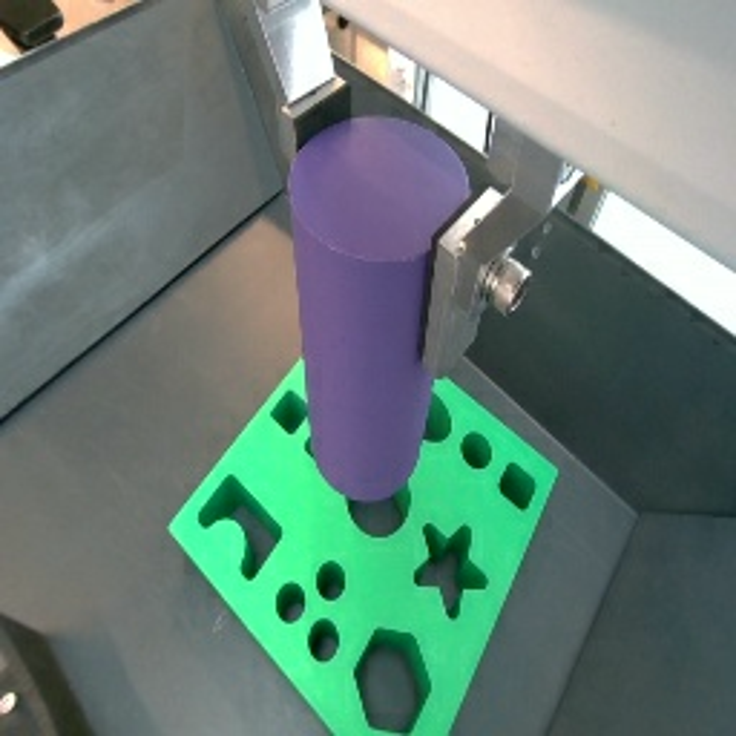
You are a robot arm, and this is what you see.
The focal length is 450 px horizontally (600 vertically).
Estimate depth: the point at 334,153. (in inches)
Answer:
About 5 in
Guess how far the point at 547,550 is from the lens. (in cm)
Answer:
About 40 cm
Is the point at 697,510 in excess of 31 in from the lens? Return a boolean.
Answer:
False
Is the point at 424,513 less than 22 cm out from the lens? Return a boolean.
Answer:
False
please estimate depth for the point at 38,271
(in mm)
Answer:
About 449 mm
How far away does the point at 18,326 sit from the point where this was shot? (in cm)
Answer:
About 44 cm
